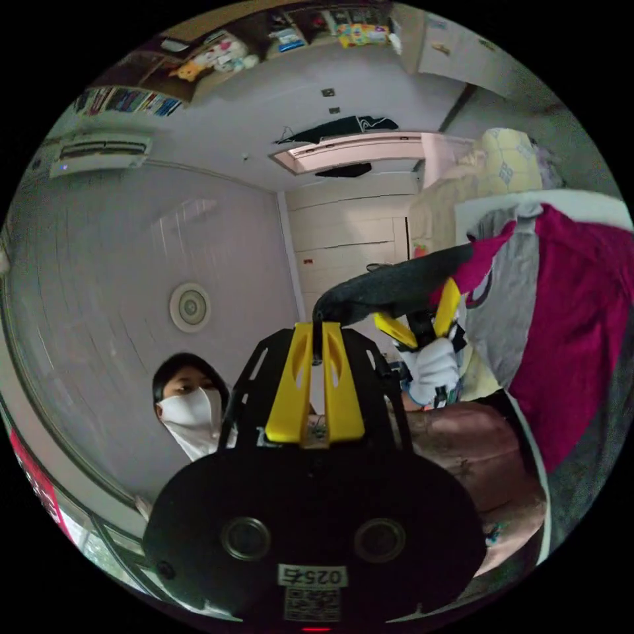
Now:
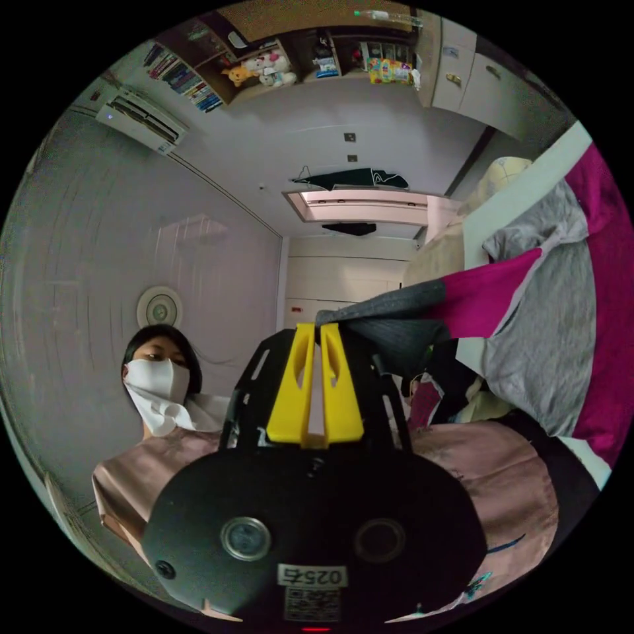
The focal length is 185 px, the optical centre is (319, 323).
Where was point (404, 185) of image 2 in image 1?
[394, 127]
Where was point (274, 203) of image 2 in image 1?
[262, 166]
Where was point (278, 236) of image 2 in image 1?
[271, 193]
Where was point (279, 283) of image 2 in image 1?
[285, 239]
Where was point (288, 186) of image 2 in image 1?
[273, 149]
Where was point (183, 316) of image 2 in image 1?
[211, 303]
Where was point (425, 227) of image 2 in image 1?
[423, 160]
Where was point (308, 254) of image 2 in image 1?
[307, 205]
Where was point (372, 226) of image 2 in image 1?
[367, 165]
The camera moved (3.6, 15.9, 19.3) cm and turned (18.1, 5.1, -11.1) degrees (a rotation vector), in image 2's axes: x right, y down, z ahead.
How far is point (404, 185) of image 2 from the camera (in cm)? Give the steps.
Same point in image 1: (394, 127)
Lens distortion: too large to triangulate
Depth ≈ 180.7 cm
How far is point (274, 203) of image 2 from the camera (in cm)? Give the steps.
Same point in image 1: (262, 166)
Lens distortion: too large to triangulate
Depth ≈ 261.0 cm
